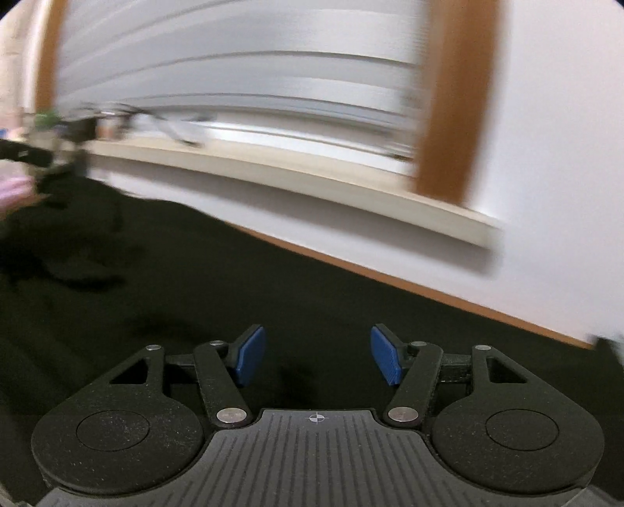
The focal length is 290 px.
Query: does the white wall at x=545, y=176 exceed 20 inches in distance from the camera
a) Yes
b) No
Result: b
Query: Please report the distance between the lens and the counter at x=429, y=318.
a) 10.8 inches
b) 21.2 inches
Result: a
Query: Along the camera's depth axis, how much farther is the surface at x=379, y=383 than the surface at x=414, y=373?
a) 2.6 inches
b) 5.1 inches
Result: b
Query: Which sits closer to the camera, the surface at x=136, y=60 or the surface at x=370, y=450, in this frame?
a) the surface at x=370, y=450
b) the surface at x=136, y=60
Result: a
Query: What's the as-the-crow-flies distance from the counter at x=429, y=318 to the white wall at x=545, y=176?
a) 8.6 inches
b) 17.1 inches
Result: a
